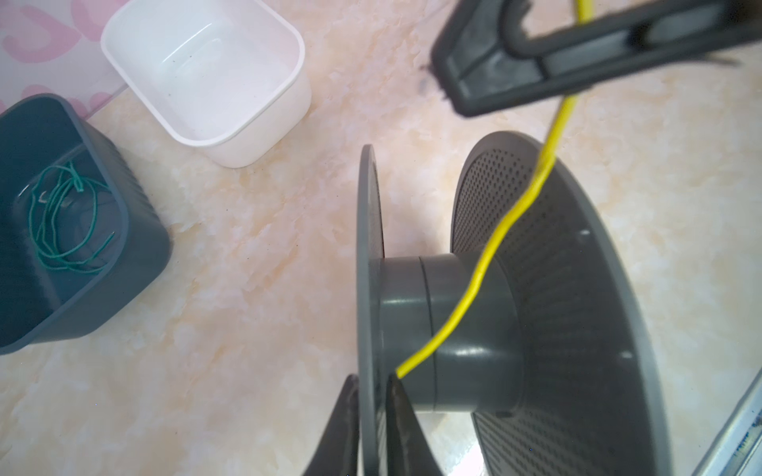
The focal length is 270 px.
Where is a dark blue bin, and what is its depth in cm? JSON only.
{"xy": [64, 314], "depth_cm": 22.6}
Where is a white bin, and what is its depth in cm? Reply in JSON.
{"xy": [207, 58], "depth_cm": 37.0}
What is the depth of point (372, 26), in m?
0.360
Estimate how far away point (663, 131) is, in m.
0.281
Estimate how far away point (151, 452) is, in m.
0.247
